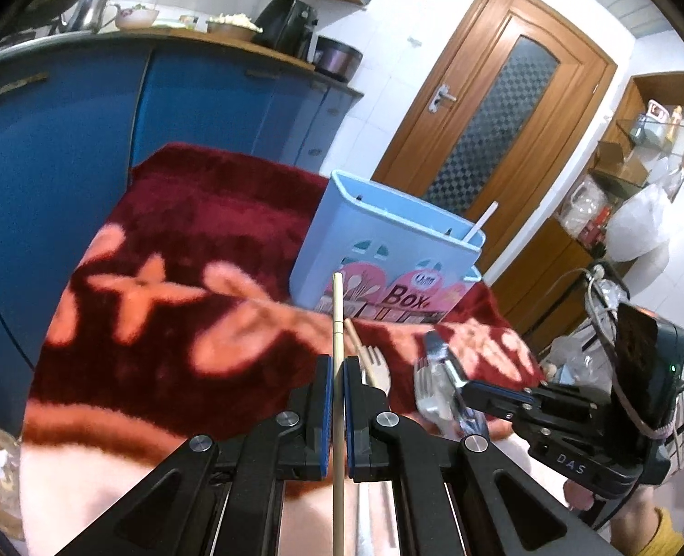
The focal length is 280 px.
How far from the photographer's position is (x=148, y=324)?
0.161m

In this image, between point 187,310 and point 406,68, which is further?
point 406,68

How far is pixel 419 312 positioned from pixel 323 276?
0.122 metres

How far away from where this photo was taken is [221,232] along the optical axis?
270 millimetres

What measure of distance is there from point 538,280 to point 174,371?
132.5 centimetres

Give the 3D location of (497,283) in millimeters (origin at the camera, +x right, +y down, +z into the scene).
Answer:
(858, 26, 1401)

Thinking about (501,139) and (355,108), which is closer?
(501,139)

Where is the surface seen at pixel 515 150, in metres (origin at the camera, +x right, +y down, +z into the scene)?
(0.917, -0.684, 1.183)

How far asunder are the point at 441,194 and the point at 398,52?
0.839 m

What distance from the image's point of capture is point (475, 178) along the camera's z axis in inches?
53.02

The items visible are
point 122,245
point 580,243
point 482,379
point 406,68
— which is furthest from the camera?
point 406,68

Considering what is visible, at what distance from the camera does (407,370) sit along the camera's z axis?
0.781 feet

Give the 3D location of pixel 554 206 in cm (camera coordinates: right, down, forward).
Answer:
(113.2, -39.5, 116.5)

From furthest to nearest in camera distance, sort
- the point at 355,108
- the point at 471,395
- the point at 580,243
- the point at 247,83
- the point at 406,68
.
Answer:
the point at 355,108 > the point at 406,68 > the point at 580,243 > the point at 247,83 > the point at 471,395

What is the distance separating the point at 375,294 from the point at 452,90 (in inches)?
56.67

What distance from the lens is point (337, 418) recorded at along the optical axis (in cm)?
10.3

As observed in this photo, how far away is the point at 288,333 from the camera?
0.701 ft

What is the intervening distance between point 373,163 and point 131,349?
1545 millimetres

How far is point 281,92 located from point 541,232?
52.23 inches

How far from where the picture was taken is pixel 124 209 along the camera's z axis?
225 mm

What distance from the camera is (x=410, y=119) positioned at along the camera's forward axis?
4.254 ft

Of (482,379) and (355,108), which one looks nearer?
(482,379)

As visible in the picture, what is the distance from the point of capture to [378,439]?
7.3 cm
